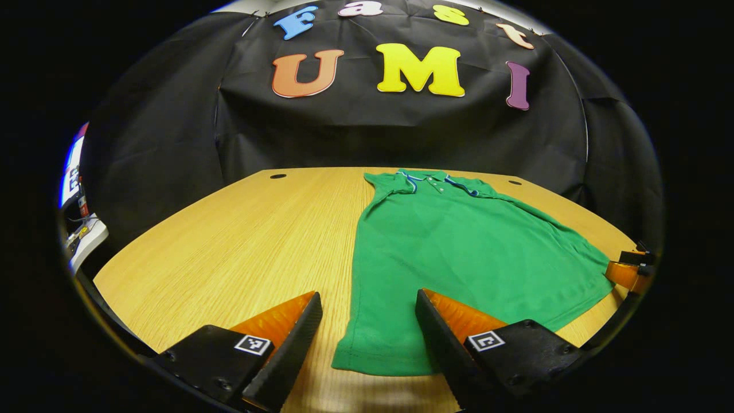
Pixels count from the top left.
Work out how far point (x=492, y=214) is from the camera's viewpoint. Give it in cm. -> 27.5 cm.
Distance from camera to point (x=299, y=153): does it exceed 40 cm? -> Yes.
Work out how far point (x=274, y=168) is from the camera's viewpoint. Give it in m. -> 0.711 m.
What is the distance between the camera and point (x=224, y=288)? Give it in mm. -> 128 mm.
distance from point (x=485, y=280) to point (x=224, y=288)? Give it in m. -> 0.270 m.
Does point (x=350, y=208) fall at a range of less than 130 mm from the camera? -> No.
